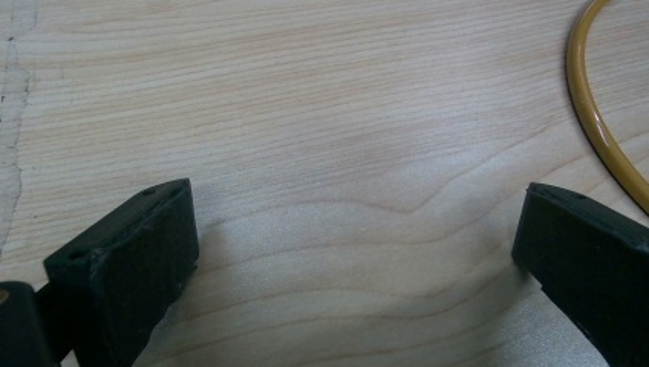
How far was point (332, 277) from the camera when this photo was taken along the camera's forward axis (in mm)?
114

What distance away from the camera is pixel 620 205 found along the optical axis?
0.415 ft

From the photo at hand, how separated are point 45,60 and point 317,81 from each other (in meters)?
0.123

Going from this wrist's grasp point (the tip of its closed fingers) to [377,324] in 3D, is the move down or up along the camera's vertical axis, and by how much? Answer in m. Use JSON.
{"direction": "down", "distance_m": 0.039}

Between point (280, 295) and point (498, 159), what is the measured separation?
0.099 metres

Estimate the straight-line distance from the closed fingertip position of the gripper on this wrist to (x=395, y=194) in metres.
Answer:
0.021

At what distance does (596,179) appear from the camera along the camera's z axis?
13.0 centimetres

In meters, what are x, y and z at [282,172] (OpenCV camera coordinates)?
(-0.016, -0.005, 0.129)

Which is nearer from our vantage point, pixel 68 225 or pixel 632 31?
pixel 68 225

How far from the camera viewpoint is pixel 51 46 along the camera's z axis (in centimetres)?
15.2

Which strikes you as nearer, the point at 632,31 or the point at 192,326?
the point at 192,326

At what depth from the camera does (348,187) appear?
0.127m

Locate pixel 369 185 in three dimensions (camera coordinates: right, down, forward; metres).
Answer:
(0.017, 0.001, 0.127)

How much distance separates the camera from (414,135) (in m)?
0.136

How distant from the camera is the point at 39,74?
0.146 m

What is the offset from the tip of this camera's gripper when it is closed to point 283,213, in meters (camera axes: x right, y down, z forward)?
(-0.025, 0.003, 0.009)

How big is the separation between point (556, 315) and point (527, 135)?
70 mm

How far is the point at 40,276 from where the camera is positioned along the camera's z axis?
11.2 centimetres

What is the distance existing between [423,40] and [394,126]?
0.051 meters

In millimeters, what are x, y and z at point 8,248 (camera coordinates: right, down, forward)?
(-111, 23, 116)

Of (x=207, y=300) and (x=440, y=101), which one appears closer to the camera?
(x=207, y=300)

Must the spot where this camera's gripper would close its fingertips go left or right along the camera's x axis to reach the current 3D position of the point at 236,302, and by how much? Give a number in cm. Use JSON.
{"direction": "left", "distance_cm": 3.9}

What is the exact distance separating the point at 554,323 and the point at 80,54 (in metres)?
0.220

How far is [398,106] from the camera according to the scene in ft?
0.464

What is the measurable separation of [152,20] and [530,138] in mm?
180
